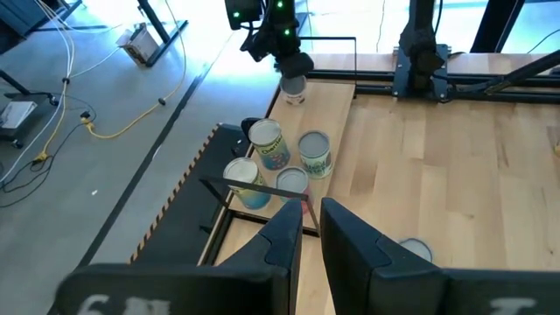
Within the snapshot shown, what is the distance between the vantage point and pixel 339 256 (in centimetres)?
7.9

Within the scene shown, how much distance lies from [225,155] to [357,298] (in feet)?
6.002

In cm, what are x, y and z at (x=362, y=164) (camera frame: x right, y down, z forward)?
(18.4, 1.0, 64.9)

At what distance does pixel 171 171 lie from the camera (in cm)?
189.0

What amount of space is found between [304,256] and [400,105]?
451 millimetres

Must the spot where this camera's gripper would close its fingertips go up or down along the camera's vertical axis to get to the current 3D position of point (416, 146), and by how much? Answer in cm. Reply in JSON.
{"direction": "up", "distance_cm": 5.1}

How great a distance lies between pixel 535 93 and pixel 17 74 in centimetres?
444.0

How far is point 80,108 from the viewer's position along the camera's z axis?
8.354 ft

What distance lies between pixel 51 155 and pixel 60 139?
0.516 ft

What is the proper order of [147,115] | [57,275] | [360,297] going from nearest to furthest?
[360,297]
[57,275]
[147,115]

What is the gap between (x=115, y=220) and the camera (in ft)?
5.781

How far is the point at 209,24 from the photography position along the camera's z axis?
9.556 ft

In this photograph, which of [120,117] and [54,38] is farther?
[54,38]

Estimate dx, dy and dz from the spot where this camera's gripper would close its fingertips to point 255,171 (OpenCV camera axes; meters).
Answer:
(-0.060, 0.001, 0.425)

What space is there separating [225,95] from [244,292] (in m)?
2.288

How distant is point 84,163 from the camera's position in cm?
212.4

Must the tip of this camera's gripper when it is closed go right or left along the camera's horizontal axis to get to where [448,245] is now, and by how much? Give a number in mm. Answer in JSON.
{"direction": "right", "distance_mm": 295}

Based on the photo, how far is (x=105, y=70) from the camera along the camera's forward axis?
282.3cm

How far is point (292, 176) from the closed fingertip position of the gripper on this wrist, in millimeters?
419

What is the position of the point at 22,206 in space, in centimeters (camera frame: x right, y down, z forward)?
(-187.0, 32.7, 201.1)

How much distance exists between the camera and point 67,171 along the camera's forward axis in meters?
2.114

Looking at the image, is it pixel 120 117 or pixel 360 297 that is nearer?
pixel 360 297

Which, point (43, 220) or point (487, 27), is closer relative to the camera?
point (487, 27)

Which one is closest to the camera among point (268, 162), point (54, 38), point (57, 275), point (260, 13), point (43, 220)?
point (260, 13)

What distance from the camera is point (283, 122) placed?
716 millimetres

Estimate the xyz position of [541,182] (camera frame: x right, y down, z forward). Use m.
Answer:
(0.502, 0.043, 0.543)

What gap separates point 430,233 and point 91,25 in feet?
14.476
